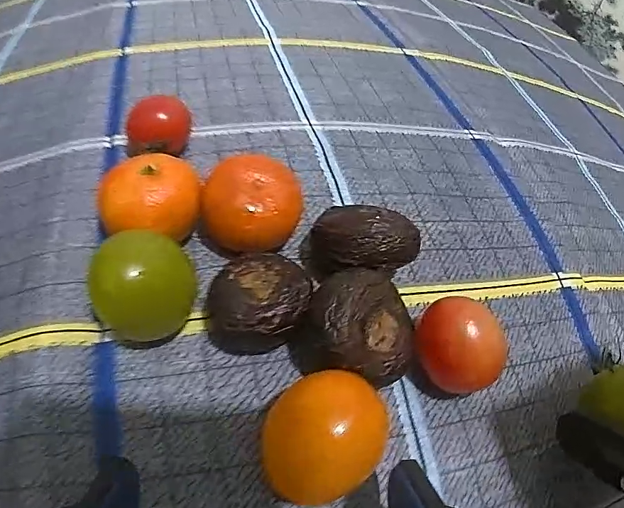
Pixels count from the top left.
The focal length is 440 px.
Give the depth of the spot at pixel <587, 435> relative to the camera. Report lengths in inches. 4.8 in
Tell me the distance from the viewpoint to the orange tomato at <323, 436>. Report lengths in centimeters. 10.3 cm
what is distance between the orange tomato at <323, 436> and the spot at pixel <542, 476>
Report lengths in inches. 4.0 in
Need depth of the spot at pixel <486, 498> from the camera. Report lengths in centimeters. 12.8 cm
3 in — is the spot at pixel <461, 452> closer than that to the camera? no
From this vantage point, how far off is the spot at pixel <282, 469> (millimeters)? 103 mm
